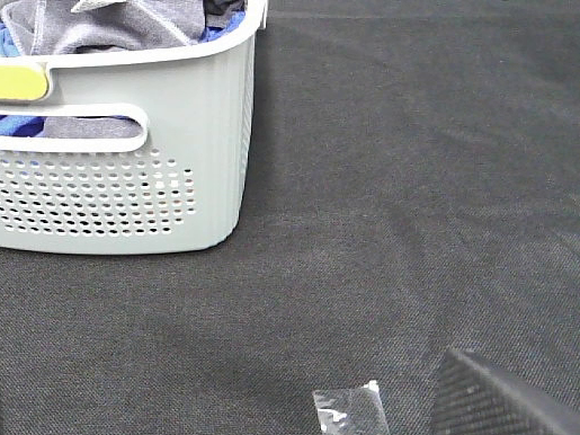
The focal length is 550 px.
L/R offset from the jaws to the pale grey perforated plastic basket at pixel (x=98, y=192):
3.1 inches left
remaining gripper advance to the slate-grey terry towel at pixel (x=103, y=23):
15.3 inches
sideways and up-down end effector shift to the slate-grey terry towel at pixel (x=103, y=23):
3.5 inches left, then 3.2 inches up
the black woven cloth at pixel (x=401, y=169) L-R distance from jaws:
6.8 inches right
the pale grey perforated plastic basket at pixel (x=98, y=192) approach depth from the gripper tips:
10.8 inches
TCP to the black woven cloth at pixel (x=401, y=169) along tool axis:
15.8 inches
